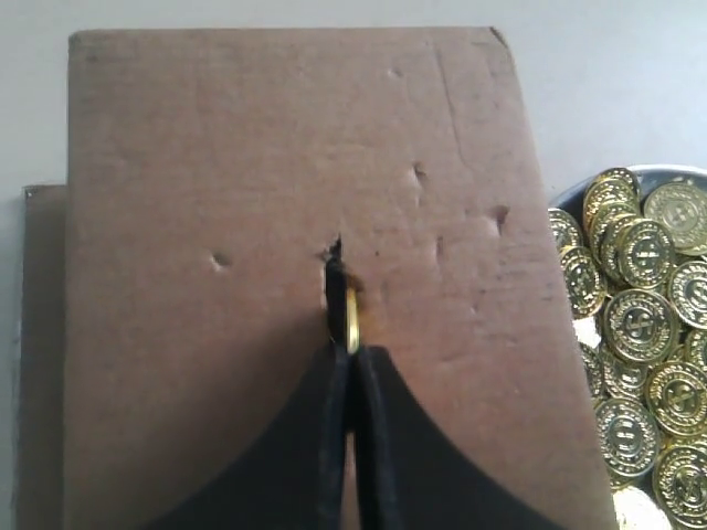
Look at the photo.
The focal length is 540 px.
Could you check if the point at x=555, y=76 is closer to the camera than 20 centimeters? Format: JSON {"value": false}
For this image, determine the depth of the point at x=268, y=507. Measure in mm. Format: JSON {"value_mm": 62}
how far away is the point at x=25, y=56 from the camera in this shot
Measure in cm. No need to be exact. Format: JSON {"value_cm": 27}
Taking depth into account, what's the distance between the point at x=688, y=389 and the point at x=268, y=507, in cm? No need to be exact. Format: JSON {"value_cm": 26}
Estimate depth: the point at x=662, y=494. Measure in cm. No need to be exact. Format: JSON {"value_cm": 24}
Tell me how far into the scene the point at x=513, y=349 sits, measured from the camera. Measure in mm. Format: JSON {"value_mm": 148}
